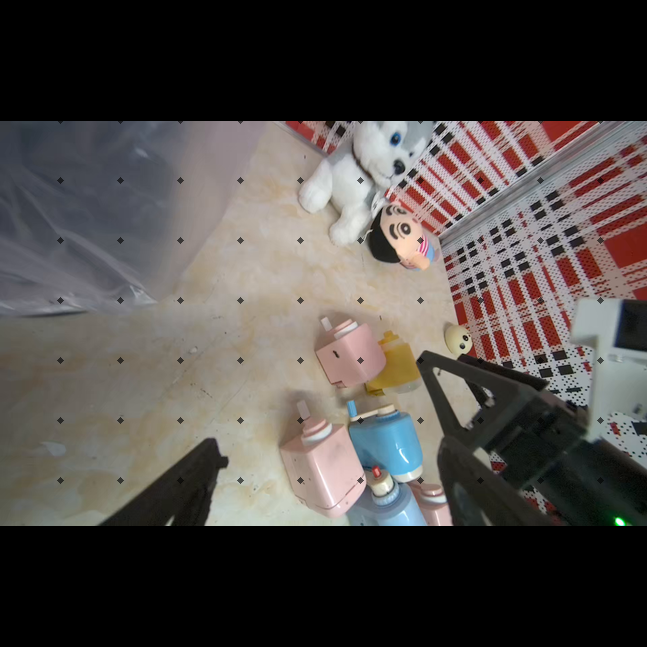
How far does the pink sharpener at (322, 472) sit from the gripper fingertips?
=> 14.6 centimetres
